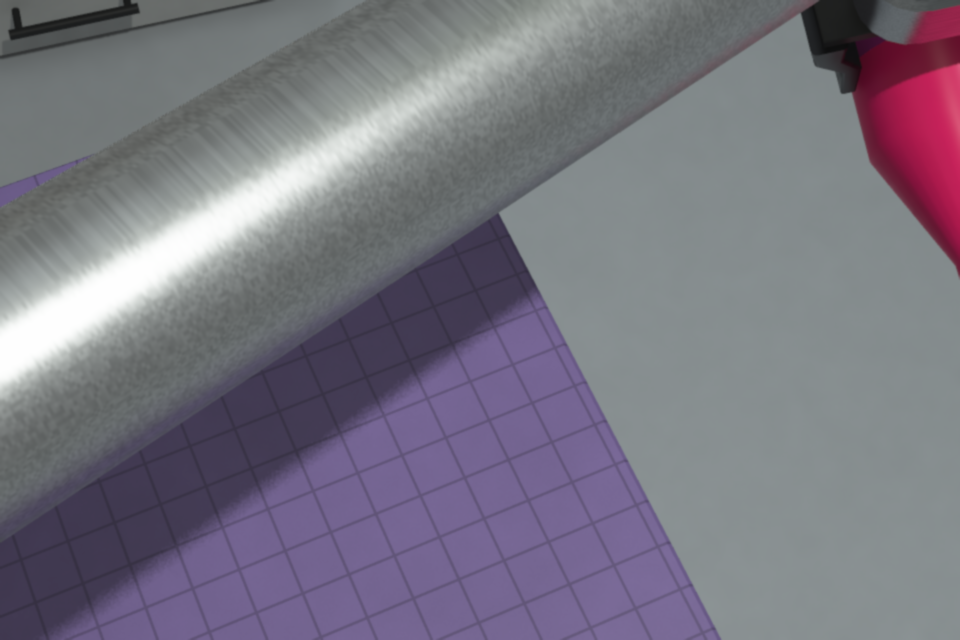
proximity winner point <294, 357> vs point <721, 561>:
point <294, 357>
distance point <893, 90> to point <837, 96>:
1185mm
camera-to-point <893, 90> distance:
703mm
